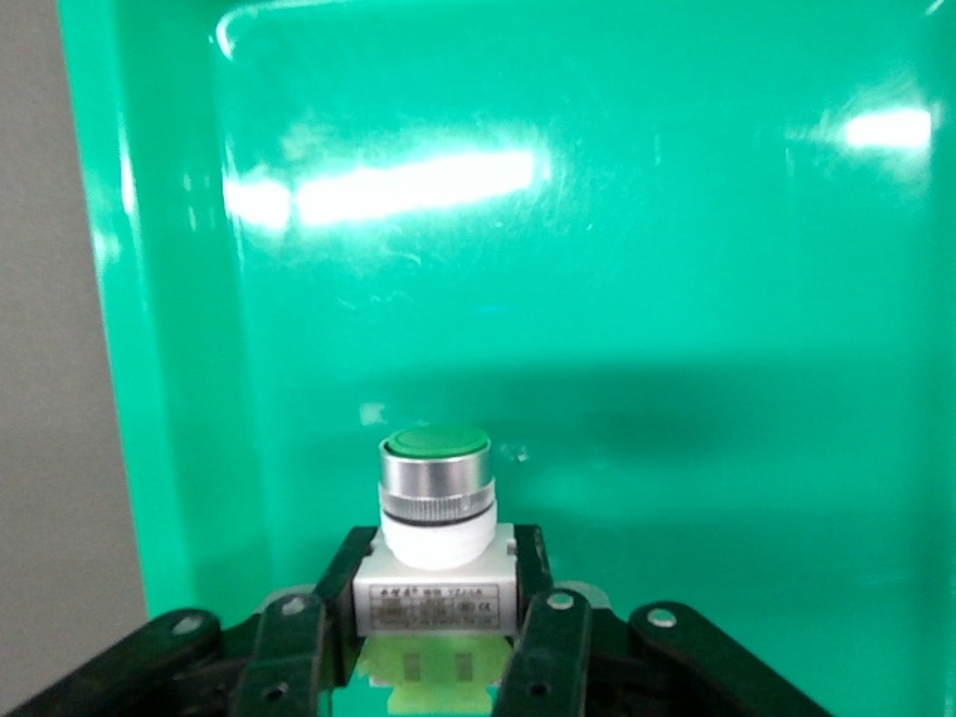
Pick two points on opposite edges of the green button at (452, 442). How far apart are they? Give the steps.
True size ≈ 2.5 cm
Endpoints: (387, 442), (489, 442)
Size in pixels = 489 − 387 = 102 px
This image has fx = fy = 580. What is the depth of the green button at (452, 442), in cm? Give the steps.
Depth = focal length × true size / size in pixels = 580 × 2.5 / 102 = 14.2 cm
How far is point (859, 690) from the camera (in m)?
0.189
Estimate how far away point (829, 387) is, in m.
0.177
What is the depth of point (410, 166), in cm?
17.5
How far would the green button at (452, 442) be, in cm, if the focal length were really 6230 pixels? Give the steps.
Depth = focal length × true size / size in pixels = 6230 × 2.5 / 102 = 152.7 cm
